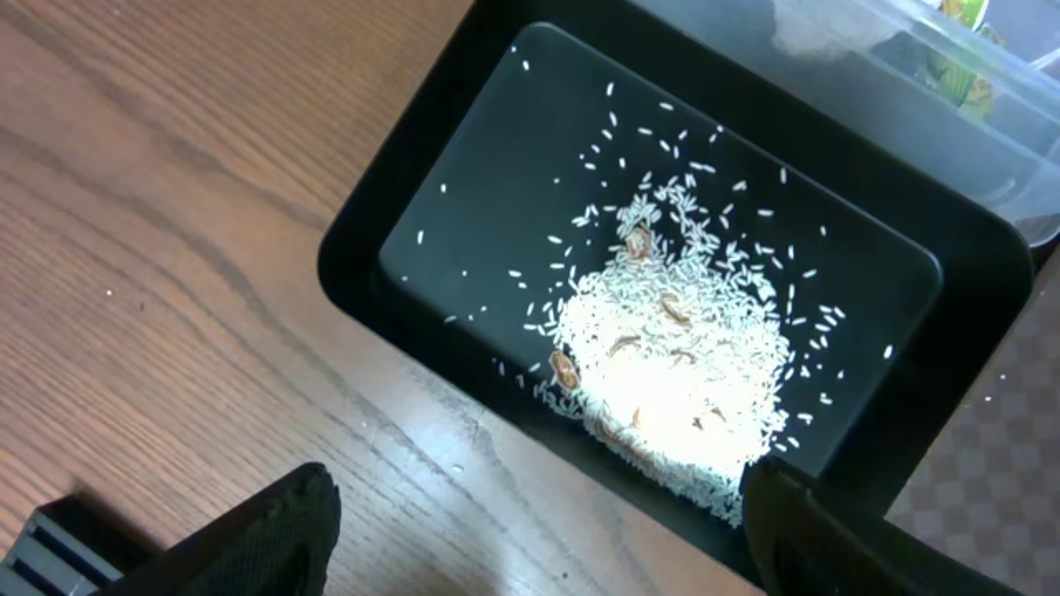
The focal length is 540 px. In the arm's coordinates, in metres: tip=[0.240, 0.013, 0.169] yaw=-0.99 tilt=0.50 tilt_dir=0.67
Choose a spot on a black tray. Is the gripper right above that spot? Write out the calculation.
Black tray: at (900, 214)
Where the gripper would land: (548, 380)
Error right in the picture ≈ 0.167 m
Error up in the picture ≈ 0.083 m
Picture right, in the arm's axes = (cos(yaw), sin(yaw)) = (cos(-0.99), sin(-0.99)) = (0.549, -0.836)
Picture up, in the arm's axes = (-sin(yaw), cos(yaw)) = (0.836, 0.549)
Move = error right * picture right + error up * picture up = 0.167 * (0.549, -0.836) + 0.083 * (0.836, 0.549) = (0.161, -0.094) m
Target = tip + move = (0.240, 0.013) + (0.161, -0.094) = (0.401, -0.081) m
Length of the move = sqrt(0.161^2 + (-0.094)^2) = 0.186 m
Lined up (within 0.02 m)? 0.186 >= 0.02, so no
